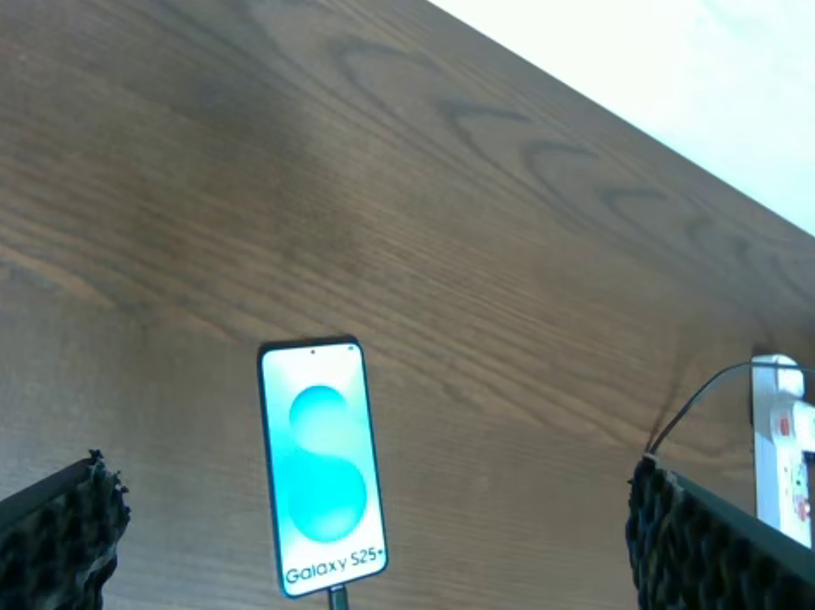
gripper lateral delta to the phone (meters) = left: 0.04
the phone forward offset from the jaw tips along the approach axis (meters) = 0.23
